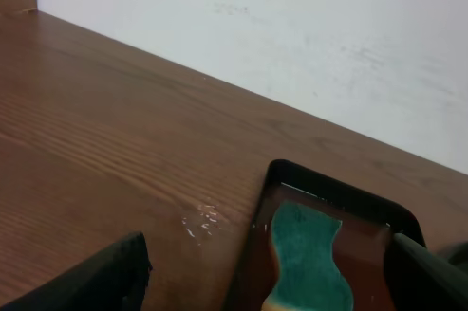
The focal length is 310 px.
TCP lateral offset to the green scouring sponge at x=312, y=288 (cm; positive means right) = +4
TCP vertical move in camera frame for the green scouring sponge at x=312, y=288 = down
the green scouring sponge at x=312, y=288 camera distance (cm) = 25
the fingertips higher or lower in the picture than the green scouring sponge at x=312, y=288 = higher
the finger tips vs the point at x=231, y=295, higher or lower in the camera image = higher
